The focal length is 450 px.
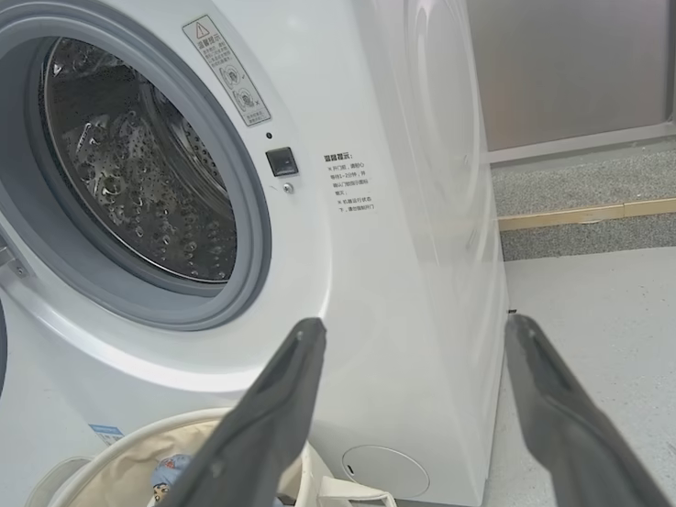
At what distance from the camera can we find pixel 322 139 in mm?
346

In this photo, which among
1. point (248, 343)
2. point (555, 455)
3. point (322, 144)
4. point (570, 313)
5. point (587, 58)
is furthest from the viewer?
point (587, 58)

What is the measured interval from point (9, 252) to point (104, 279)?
11.1 centimetres

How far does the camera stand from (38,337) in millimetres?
670

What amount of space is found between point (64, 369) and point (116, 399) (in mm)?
84

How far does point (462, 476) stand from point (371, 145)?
0.40m

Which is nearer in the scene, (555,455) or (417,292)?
(555,455)

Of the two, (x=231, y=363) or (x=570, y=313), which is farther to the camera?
(x=570, y=313)

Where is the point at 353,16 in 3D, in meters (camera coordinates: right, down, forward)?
(0.010, -0.156, 0.300)

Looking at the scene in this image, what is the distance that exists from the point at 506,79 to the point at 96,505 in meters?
1.16

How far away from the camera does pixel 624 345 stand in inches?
27.87

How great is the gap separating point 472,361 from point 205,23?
1.413 feet

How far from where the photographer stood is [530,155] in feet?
3.74

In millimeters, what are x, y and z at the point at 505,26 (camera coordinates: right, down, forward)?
(403, -555, 1051)

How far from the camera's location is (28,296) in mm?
627

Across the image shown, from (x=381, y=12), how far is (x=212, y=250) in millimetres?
399

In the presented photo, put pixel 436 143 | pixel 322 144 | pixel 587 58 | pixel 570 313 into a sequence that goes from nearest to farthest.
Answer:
pixel 322 144 < pixel 436 143 < pixel 570 313 < pixel 587 58

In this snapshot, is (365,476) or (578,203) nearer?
(365,476)

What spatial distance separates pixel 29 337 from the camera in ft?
2.21

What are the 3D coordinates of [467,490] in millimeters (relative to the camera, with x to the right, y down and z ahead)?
(151, 283, 512)

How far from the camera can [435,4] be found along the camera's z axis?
47.2 centimetres

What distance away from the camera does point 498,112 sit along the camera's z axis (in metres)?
1.16

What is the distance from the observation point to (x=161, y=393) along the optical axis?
2.047 ft
